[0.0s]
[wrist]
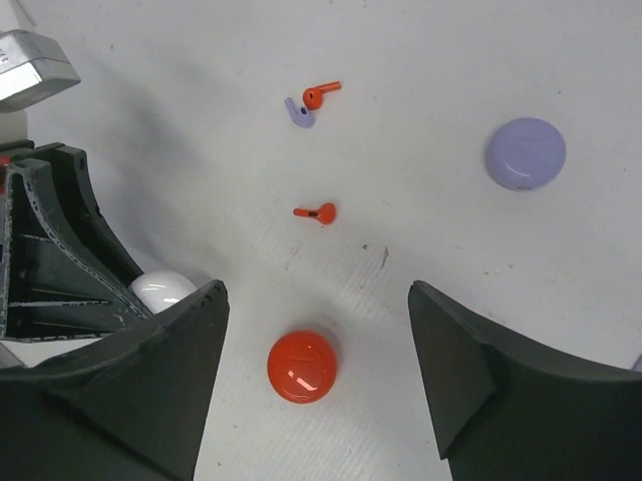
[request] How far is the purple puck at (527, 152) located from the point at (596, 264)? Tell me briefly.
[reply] I get 88 millimeters.
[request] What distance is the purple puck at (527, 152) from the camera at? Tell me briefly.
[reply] Its depth is about 259 millimeters.
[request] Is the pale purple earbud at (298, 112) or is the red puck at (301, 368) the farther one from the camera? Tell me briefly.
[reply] Probably the pale purple earbud.
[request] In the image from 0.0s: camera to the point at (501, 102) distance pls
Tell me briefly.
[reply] It's 287 millimeters away.
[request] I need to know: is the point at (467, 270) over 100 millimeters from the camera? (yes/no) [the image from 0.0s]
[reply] yes
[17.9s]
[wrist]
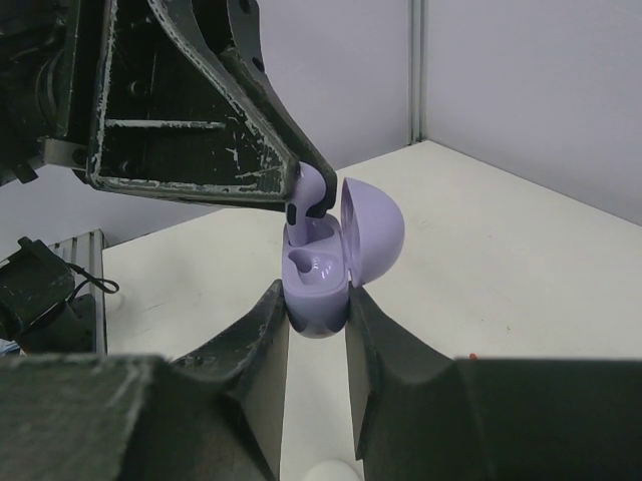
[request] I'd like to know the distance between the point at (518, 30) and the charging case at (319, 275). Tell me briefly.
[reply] I get 692 millimeters.
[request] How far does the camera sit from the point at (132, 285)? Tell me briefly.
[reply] Somewhere near 574 millimeters.
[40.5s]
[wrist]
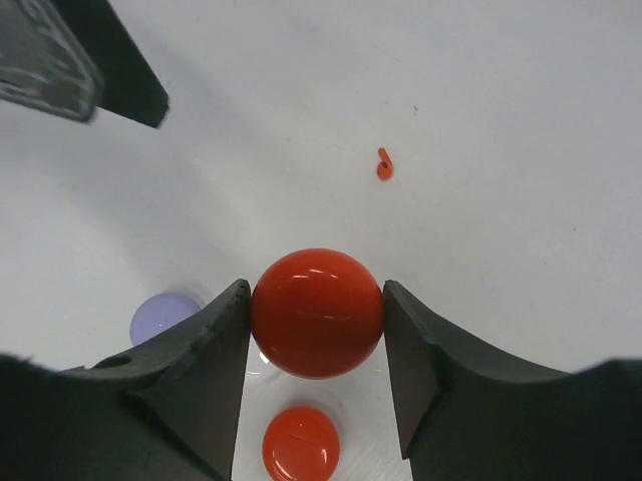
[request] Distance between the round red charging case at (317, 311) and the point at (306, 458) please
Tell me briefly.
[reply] 149 millimeters or so.
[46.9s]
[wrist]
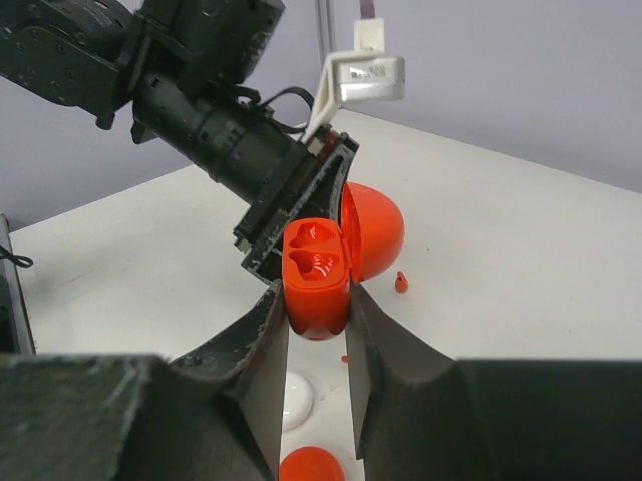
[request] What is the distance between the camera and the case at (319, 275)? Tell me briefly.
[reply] Around 120 millimeters.
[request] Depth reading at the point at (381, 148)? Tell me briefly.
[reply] About 718 millimeters.
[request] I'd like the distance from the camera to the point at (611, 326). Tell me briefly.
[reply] Its depth is about 355 millimeters.
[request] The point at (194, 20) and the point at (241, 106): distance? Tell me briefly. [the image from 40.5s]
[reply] The distance is about 131 millimeters.
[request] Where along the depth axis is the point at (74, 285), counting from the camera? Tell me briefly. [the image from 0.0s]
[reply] That's 224 millimeters.
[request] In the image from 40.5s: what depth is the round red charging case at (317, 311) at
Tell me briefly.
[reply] Looks like 131 millimeters.
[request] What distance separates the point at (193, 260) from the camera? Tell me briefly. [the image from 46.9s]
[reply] The camera is 500 millimeters from the point at (193, 260).
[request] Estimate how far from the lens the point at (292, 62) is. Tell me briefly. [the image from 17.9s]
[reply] Depth: 746 millimeters.
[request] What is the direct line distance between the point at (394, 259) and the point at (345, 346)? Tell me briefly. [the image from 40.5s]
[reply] About 180 millimeters, straight-line.
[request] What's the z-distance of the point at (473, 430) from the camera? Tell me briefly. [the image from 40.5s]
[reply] Depth: 64 millimeters.
